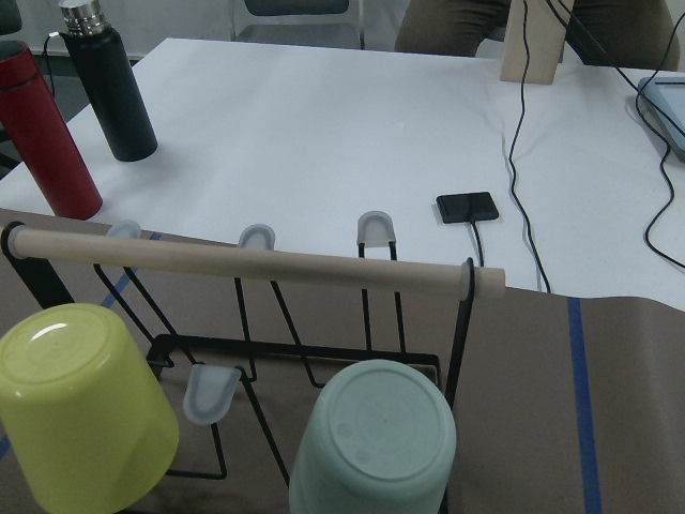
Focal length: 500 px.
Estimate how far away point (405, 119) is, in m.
0.840
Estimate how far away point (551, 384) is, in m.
0.371
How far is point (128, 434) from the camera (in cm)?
23.0
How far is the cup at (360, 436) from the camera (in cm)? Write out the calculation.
Real size ≈ 6.0 cm
Opposite edges: (303, 436), (455, 436)
Size in the image = 455 − 303 = 152 px
Distance from the camera = focal length × real size / size in the image = 500 × 6.0 / 152 = 19.7 cm
